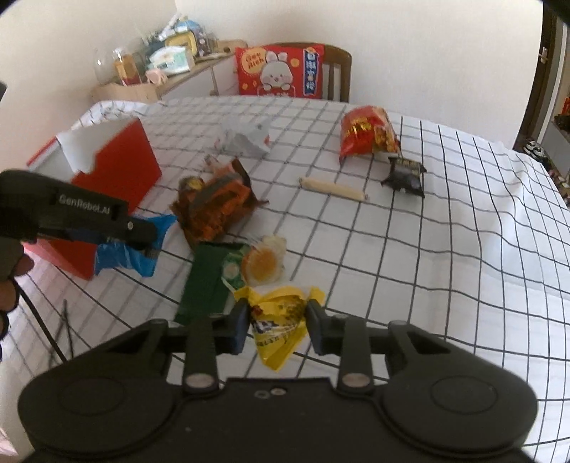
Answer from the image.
**Question:** I'd like the distance from the camera to point x=352, y=219. I need it in centimetres. A rough figure will do. Write numbers in words.
**Answer:** Twenty-eight centimetres.

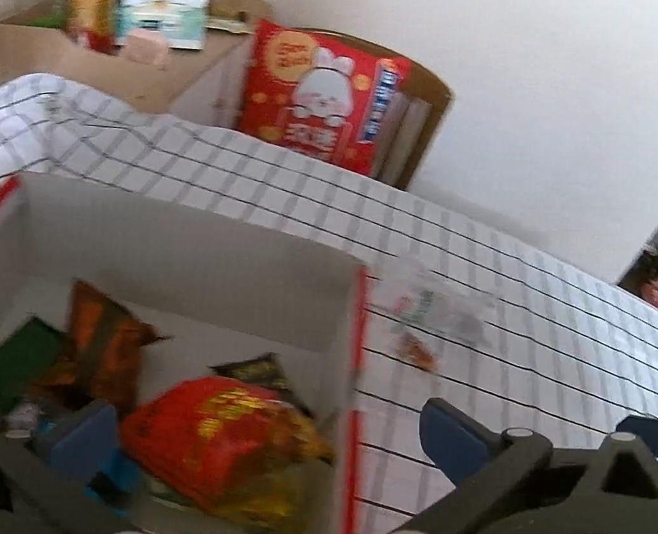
**Question:** I'd like the distance from the camera to point x=358, y=0. I need it in centimetres. A rough figure will do. Write numbers in words.
**Answer:** One hundred centimetres.

